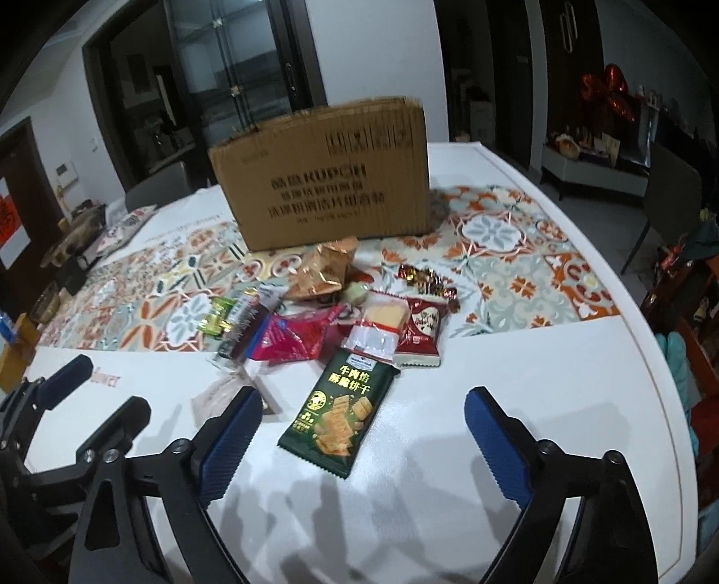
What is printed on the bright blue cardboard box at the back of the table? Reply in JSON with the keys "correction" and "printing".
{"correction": "The cardboard box is brown, not bright blue.", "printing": "Dark lettering, including Chinese characters and a brand name in Latin letters"}
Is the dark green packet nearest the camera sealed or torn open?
It looks sealed, lying flat on the table.
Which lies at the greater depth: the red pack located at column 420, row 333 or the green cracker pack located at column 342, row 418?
red pack
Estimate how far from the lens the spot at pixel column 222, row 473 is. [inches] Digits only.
2.8
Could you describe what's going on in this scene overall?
A small pile of colourful wrapped snacks sits on a white table, partly on a band of patterned floral tiles design, with a big carton behind it. Two dark gripper jaws with blue pads reach in from the bottom of the view. The room beyond has dark-framed doorways, chairs and a low white cabinet.
